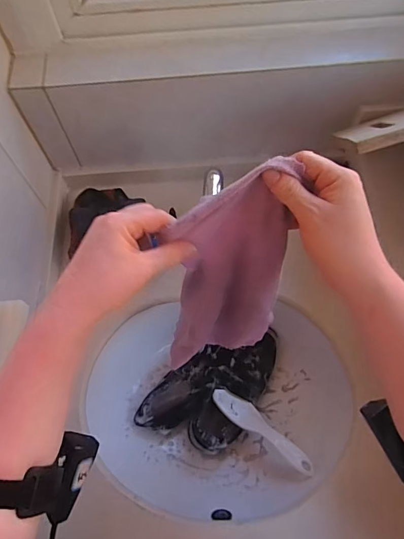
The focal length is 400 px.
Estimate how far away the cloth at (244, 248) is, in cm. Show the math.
Opposite edges: (292, 157), (173, 368)
Physical size parallel to the image plane ≈ 26.7 cm
Size in the image = √((292 − 173)² + (368 − 157)²) = 242 px
Distance = focal length × physical size ÷ size in the image = 400 × 26.7 ÷ 242 = 44.1 cm
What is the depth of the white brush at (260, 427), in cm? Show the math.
Opposite edges: (213, 391), (312, 465)
Physical size parallel to the image plane ≈ 21.0 cm
Size in the image = √((312 − 213)² + (465 − 391)²) = 124 px
Distance = focal length × physical size ÷ size in the image = 400 × 21.0 ÷ 124 = 67.7 cm
